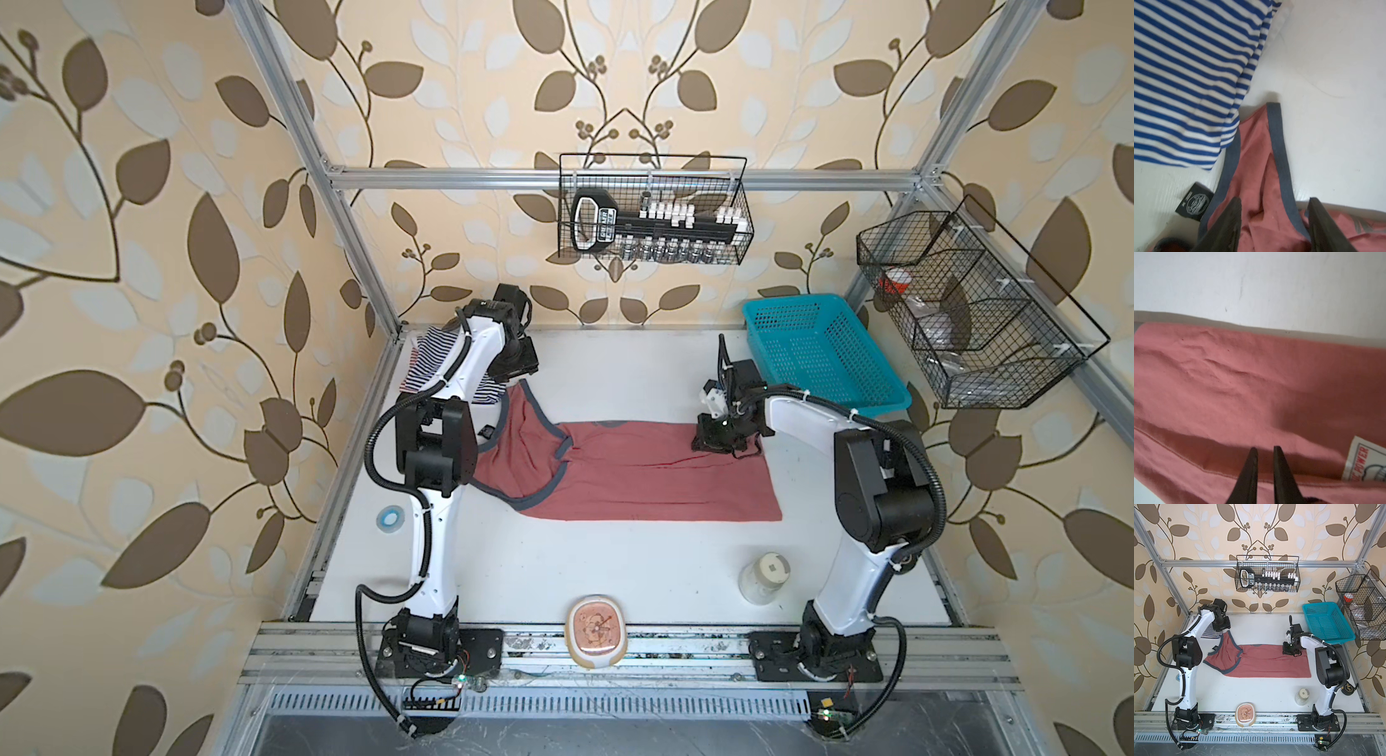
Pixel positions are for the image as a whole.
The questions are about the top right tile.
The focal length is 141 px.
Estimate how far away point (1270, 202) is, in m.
0.196
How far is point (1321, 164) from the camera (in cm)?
20.9
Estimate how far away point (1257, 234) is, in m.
0.215
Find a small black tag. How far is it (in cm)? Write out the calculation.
Position in the image: (1194, 202)
Edges: (1184, 196), (1206, 209)
Size in pixels = √((1206 - 1184)² + (209 - 196)²) = 26 px
Actual size ≈ 3.3 cm
Depth = focal length × actual size / size in pixels = 141 × 3.3 / 26 = 17.9 cm
